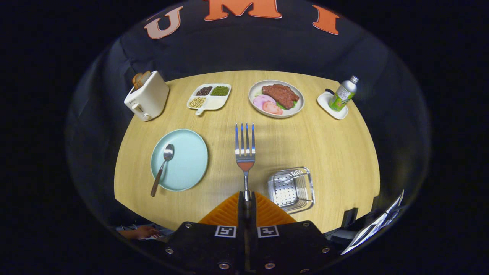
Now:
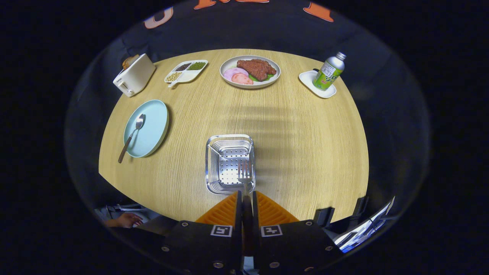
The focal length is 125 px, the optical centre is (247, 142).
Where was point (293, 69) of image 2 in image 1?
[310, 92]
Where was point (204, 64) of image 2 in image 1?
[228, 89]
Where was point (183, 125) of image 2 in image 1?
[224, 156]
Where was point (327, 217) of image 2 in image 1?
[353, 216]
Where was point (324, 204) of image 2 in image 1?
[350, 206]
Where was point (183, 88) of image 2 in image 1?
[213, 117]
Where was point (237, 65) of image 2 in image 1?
[263, 92]
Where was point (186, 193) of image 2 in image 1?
hidden
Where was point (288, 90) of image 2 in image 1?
[311, 115]
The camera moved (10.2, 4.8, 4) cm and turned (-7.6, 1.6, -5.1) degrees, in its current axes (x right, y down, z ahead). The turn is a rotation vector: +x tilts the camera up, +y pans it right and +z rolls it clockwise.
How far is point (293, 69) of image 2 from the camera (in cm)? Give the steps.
Same point in image 1: (310, 92)
Lens distortion: too large to triangulate
Estimated depth ≈ 39.2 cm
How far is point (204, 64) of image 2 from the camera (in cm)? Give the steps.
Same point in image 1: (228, 89)
Lens distortion: too large to triangulate
Estimated depth ≈ 38.7 cm
